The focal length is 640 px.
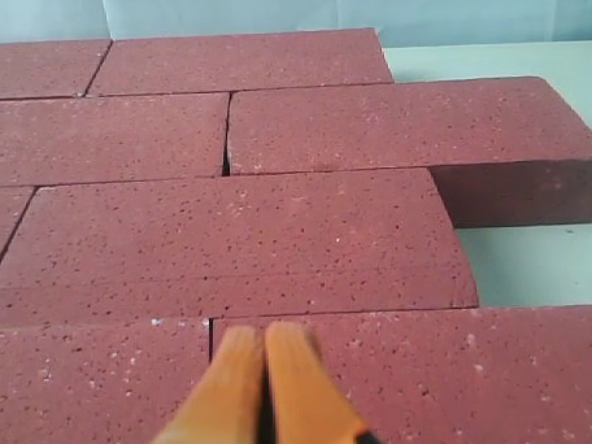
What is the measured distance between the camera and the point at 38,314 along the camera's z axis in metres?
0.297

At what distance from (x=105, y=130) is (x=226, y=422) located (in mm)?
386

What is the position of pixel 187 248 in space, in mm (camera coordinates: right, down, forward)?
(-57, 14, 333)

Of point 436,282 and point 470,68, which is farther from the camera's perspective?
point 470,68

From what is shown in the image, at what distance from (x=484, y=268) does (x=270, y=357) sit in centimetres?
31.5

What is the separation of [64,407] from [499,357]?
0.586ft

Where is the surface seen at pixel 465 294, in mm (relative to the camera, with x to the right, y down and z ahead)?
(79, 33, 303)

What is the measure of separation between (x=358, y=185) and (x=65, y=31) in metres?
0.444

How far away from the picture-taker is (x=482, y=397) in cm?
25.8

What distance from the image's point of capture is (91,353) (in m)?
0.276

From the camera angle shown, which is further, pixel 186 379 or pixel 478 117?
pixel 478 117

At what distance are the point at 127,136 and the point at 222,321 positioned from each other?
191 mm

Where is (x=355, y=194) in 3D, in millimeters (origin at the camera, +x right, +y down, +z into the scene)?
(34, -16, 370)

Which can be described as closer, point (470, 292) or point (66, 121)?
point (470, 292)

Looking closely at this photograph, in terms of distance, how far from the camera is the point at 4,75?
1.679 ft

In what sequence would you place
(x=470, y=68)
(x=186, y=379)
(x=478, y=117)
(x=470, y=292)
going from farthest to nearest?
(x=470, y=68)
(x=478, y=117)
(x=470, y=292)
(x=186, y=379)

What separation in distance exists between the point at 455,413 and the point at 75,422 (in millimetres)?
147

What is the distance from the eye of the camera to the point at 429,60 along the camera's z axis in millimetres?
638

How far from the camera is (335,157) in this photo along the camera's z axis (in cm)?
40.3

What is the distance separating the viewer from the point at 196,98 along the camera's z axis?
47.3cm

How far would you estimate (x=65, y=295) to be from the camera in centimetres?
30.8

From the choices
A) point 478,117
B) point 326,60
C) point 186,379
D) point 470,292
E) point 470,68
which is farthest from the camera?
point 470,68

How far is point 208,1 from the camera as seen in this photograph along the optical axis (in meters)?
0.648
